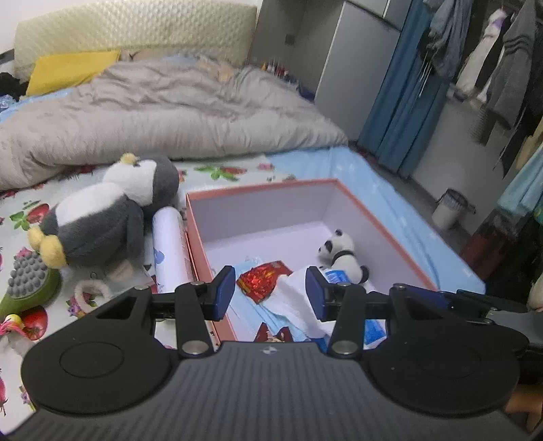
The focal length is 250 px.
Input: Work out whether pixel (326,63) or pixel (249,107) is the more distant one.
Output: pixel (326,63)
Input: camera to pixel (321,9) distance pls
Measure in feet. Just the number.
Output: 4.8
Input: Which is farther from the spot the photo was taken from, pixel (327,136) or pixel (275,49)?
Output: pixel (275,49)
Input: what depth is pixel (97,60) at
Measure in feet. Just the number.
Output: 3.7
